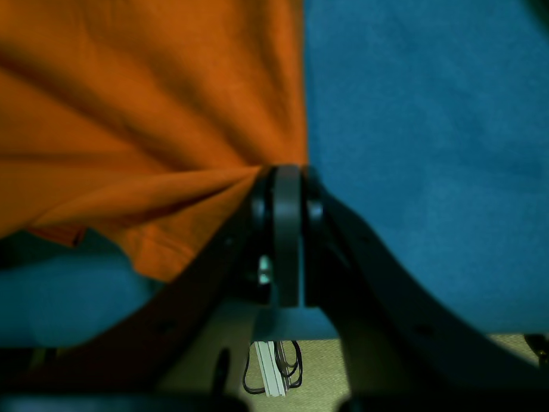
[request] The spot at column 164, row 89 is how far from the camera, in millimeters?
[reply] It's roughly 157 millimeters from the lens.
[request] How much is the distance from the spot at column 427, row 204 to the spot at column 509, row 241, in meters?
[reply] My estimate is 0.036 meters.
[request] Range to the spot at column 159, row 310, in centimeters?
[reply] It's roughly 6.3 centimeters from the lens.
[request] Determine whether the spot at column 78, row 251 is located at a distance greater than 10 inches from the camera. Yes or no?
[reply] No
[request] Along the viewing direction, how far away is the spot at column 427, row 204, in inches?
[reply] The depth is 5.4 inches.
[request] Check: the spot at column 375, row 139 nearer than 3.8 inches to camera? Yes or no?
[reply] No
